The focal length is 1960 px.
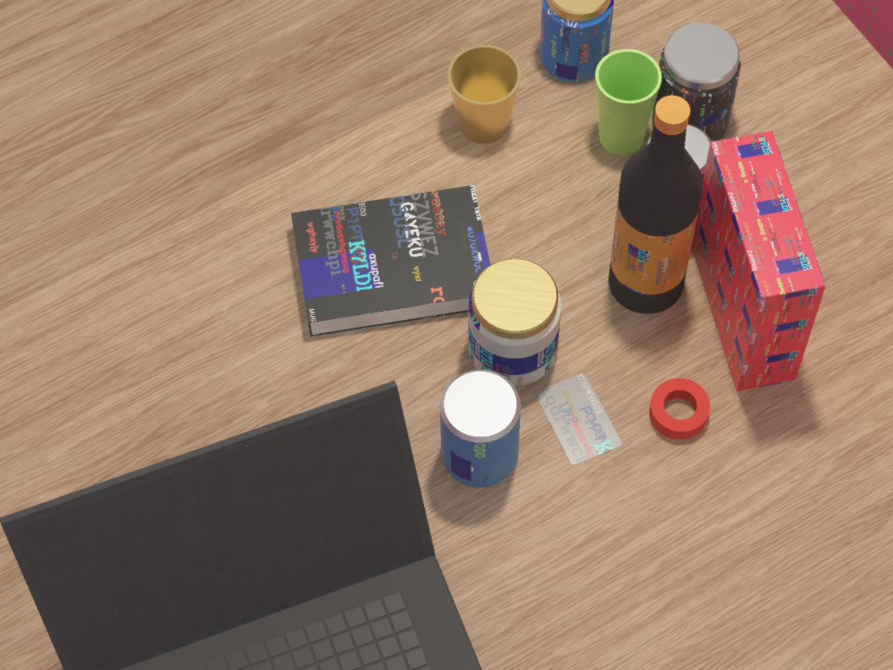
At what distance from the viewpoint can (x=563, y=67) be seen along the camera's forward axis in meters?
2.063

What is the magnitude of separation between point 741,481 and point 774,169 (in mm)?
298

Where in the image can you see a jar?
(701,74)

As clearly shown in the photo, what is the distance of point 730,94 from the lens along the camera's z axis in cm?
197.6

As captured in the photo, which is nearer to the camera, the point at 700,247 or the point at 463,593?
the point at 463,593

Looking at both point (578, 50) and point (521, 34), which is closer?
point (578, 50)

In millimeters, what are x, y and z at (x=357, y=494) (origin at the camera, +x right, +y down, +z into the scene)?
(-79, 142, 1746)

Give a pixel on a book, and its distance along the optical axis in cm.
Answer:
(390, 259), 195.5 cm

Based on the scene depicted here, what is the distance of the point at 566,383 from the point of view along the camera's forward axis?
1919 mm

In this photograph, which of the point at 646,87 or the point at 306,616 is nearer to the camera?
the point at 306,616

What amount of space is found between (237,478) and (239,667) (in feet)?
0.648

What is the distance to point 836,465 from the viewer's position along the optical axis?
6.153ft

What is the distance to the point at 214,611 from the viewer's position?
1.773m

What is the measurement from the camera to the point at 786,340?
6.019 feet

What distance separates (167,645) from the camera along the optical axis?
5.836 feet

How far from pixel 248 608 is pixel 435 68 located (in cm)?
160.5

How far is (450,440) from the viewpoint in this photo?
5.903ft

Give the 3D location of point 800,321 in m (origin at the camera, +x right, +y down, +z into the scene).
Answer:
(0.326, -0.012, 1.806)

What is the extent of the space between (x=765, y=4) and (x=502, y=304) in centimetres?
53.2
